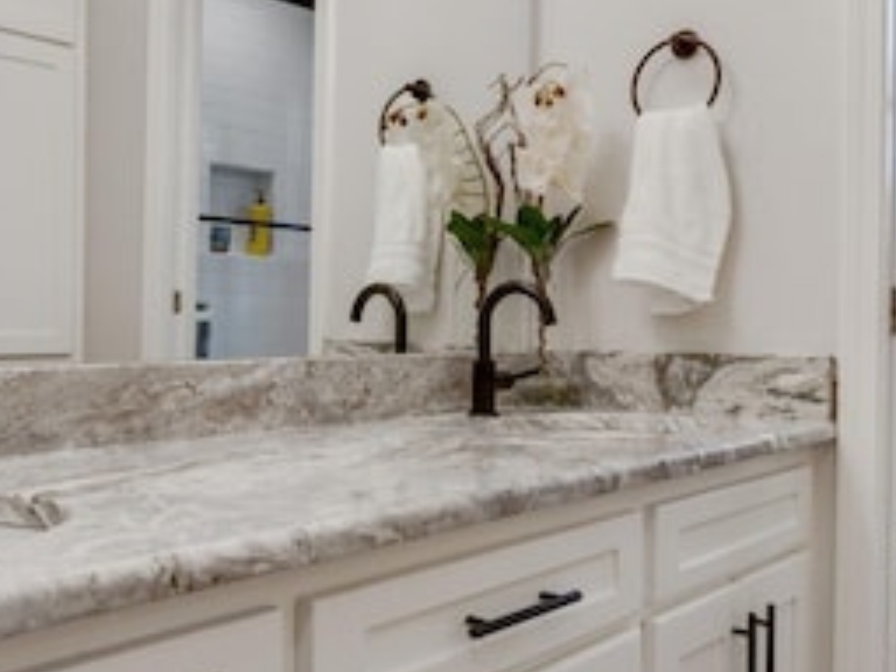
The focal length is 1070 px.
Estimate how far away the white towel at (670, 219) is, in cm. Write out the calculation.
Endpoints: (699, 103), (668, 300)
True size ≈ 33.5 cm
Size in pixels = √((699 − 668)² + (300 − 103)²) = 199 px
Distance = focal length × true size ÷ size in pixels = 1070 × 33.5 ÷ 199 = 180.1 cm
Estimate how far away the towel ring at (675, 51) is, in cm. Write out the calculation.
Endpoints: (628, 79), (725, 78)
True size ≈ 16.9 cm
Size in pixels = √((725 − 628)² + (79 − 78)²) = 97 px
Distance = focal length × true size ÷ size in pixels = 1070 × 16.9 ÷ 97 = 186.4 cm
